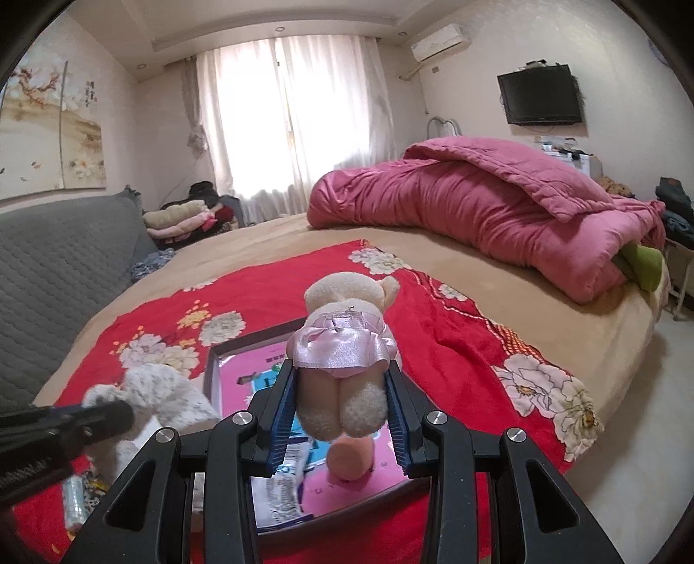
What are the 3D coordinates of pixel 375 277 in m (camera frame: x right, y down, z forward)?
(0.074, -0.044, 0.604)

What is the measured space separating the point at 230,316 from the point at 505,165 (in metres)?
0.71

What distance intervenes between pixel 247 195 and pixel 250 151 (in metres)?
0.49

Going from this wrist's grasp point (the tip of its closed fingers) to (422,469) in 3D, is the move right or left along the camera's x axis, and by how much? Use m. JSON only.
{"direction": "right", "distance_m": 0.022}

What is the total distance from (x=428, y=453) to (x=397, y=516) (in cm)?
16.4

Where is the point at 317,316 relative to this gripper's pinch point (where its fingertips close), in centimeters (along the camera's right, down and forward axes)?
(-1.3, -2.7, 0.1)

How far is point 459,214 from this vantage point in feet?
2.15

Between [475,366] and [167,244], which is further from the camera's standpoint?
[167,244]

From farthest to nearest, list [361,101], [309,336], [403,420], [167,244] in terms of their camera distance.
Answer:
[361,101], [167,244], [309,336], [403,420]

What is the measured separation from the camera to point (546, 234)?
388 mm

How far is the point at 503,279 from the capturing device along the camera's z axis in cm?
49.0

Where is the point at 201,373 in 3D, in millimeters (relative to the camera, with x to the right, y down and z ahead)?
(-227, 123, 376)

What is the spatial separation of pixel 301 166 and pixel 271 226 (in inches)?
58.30

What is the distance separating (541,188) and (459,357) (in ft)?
1.25

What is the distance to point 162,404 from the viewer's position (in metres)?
0.12

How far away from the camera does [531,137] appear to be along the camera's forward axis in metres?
1.58

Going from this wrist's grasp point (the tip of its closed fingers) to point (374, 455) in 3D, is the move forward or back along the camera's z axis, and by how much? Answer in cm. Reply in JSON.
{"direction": "forward", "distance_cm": 7.6}

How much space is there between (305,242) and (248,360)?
28.30 inches

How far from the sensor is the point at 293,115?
2401mm

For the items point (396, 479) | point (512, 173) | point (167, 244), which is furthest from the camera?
point (167, 244)

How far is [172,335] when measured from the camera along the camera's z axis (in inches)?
20.35

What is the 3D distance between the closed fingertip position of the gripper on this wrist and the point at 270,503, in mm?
139

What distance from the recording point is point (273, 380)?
0.34 meters

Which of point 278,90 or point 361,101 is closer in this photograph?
point 278,90

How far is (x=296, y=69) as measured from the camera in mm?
2182

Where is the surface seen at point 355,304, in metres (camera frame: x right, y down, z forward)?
(0.007, 0.004, 0.137)

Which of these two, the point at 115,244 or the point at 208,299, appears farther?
the point at 115,244
